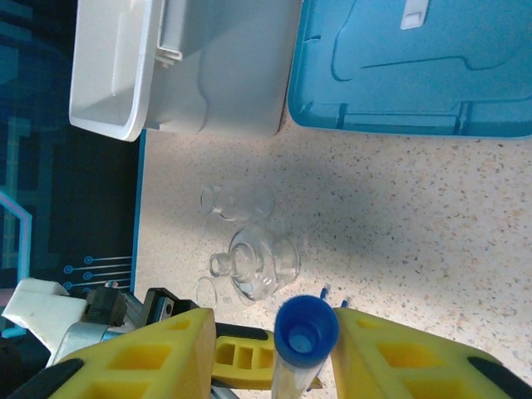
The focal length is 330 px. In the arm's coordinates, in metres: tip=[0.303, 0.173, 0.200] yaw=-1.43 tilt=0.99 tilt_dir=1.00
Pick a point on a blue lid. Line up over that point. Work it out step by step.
Blue lid: pixel (307, 330)
Spot straight below the gripper: (488, 274)
Error right in the picture ~ 0.016 m, ignoring height (the point only appears left of the landing spot because of the viewpoint)
Error up in the picture ~ 0.002 m
Picture right, in the arm's axes = (cos(yaw), sin(yaw)) = (cos(-1.43), sin(-1.43)) = (0.140, -0.990)
Picture up, in the arm's axes = (-sin(yaw), cos(yaw)) = (0.990, 0.140)
Move = error right * picture right + error up * picture up = 0.016 * (0.140, -0.990) + 0.002 * (0.990, 0.140) = (0.004, -0.016) m
Target = tip + move = (0.303, 0.173) + (0.004, -0.016) = (0.307, 0.157) m
Distance to move = sqrt(0.004**2 + (-0.016)**2) = 0.016 m
Lined up before the move (within 0.02 m)? 0.016 < 0.02, so yes
